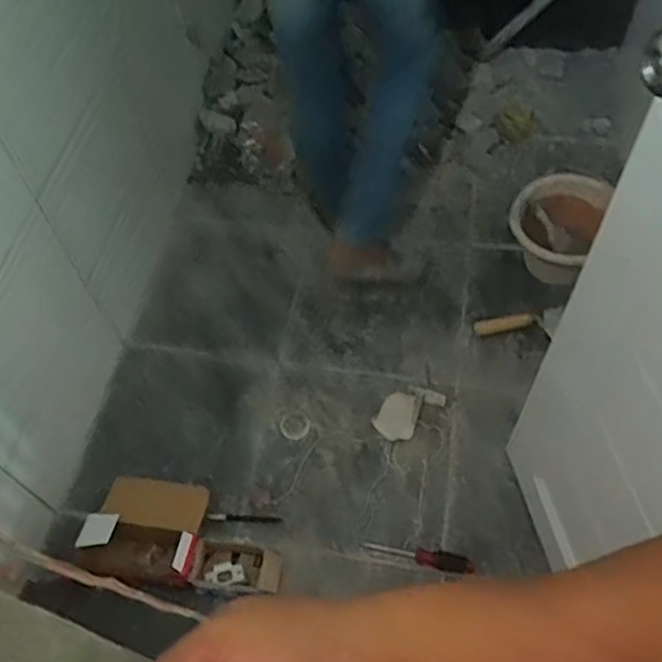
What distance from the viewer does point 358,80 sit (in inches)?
62.57

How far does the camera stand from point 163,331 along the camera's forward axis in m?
1.551

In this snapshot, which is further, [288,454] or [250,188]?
[250,188]

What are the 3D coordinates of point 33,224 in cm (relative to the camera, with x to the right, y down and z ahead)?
(-52.3, -18.8, 119.5)

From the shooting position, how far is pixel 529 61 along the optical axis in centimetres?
193.9

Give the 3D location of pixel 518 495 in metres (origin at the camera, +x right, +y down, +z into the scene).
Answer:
(0.362, 0.317, 1.313)

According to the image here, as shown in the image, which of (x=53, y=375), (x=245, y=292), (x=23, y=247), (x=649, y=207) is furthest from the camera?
(x=245, y=292)

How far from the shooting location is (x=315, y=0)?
48.98 inches

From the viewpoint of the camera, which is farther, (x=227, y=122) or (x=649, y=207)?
(x=227, y=122)

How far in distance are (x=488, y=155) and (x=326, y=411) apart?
0.848 meters

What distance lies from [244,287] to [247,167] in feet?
1.206

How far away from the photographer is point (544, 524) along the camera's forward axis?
48.64 inches

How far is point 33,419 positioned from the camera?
4.331 ft

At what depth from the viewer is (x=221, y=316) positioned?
1.605 meters

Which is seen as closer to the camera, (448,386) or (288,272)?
(448,386)

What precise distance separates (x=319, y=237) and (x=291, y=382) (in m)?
0.397

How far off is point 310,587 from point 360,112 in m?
1.120

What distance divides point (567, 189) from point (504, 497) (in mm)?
741

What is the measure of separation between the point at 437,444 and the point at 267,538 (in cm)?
39.2

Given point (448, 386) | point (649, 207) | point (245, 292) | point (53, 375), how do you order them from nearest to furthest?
point (649, 207) < point (53, 375) < point (448, 386) < point (245, 292)

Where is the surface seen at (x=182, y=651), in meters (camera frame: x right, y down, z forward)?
(-0.065, 0.140, 0.298)

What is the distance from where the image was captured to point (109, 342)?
1.400m

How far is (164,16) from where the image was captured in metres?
1.503
